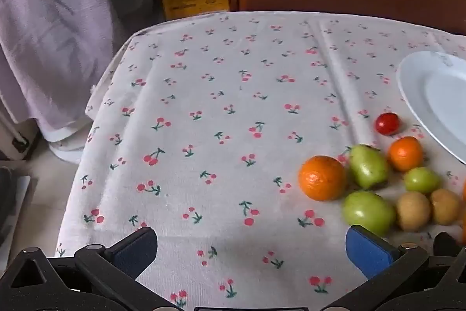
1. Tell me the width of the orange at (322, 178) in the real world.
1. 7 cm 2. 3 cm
2.
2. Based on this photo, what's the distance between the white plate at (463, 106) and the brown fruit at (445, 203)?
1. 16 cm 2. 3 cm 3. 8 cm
1.
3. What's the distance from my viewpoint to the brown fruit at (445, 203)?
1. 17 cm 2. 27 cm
1.
